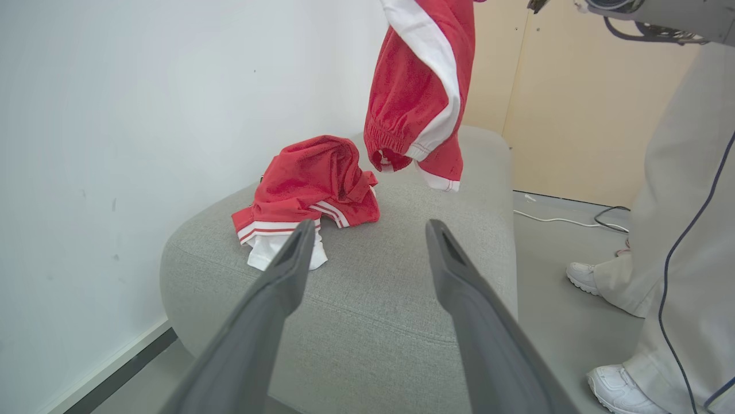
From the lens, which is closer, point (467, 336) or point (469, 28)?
point (467, 336)

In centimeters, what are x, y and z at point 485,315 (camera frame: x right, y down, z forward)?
(3.3, 2.8, 7.9)

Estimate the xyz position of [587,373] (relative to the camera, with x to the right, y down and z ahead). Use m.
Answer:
(0.471, 0.335, 0.576)

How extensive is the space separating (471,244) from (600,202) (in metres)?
1.311

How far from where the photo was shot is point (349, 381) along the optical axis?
0.339 meters

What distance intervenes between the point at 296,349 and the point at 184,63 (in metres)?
0.565

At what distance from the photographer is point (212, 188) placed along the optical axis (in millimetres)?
646

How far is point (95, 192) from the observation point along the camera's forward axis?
432 millimetres

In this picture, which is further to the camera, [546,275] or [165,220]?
[546,275]

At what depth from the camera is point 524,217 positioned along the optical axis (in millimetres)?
1237

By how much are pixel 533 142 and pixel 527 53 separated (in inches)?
14.98

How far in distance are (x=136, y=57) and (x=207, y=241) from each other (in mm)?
342

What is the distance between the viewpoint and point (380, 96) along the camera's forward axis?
0.263 m

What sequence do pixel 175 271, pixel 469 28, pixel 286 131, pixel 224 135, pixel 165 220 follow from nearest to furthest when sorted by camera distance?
pixel 469 28
pixel 175 271
pixel 165 220
pixel 224 135
pixel 286 131

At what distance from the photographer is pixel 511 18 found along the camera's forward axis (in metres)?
1.071

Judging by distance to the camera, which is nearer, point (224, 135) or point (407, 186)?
point (407, 186)

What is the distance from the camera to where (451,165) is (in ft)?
1.008

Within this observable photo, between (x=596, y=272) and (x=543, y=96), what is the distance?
78.9 centimetres

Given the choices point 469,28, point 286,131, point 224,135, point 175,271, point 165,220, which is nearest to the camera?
point 469,28

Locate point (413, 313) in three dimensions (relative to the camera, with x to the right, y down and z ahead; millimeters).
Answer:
(51, 111, 326)

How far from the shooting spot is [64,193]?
395 mm

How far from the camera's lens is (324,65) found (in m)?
0.936

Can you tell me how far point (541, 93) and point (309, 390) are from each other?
137.8 centimetres
